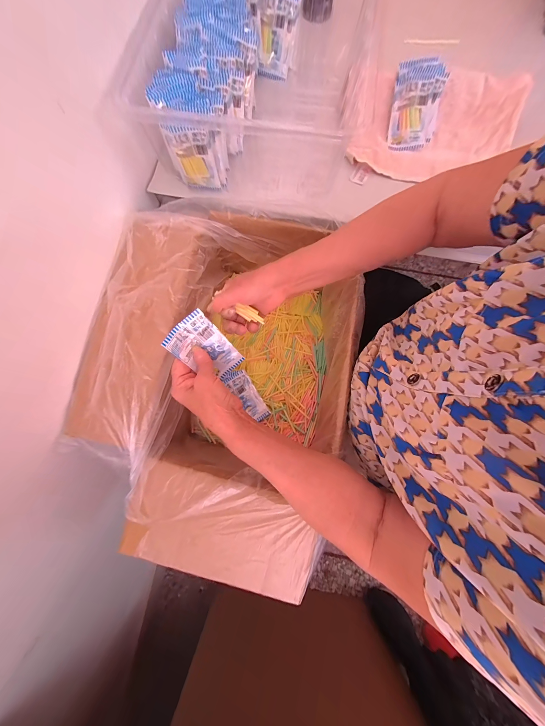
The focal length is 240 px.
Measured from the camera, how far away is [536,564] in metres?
0.141

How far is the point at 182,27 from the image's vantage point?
15.24 inches

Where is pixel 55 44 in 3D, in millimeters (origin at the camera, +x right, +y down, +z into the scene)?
(-536, -787, 590)

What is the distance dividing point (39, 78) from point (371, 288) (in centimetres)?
103.1

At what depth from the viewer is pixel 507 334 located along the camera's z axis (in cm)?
18.3

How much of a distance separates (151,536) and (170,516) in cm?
3.3

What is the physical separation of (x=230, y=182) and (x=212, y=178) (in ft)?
0.125

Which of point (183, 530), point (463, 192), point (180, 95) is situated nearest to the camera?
point (463, 192)

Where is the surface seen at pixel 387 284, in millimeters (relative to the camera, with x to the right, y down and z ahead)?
(245, -167, 509)

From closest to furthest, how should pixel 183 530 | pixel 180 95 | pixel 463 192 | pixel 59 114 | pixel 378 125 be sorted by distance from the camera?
1. pixel 463 192
2. pixel 183 530
3. pixel 180 95
4. pixel 378 125
5. pixel 59 114

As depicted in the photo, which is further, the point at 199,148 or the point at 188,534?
the point at 199,148

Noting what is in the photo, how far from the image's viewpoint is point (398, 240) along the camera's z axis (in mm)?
292

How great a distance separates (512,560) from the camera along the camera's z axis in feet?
0.497

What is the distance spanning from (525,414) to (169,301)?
14.65 inches

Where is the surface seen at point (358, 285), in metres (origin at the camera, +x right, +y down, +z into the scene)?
(0.134, -0.120, 0.373)

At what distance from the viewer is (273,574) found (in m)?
0.292

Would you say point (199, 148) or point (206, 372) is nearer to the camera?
point (206, 372)

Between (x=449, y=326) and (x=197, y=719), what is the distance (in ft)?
2.195

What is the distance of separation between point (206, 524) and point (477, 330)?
0.361 meters

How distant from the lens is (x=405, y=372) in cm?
28.4

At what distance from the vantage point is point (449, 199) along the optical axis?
0.256 meters

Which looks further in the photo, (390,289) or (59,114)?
(59,114)

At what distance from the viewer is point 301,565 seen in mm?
295
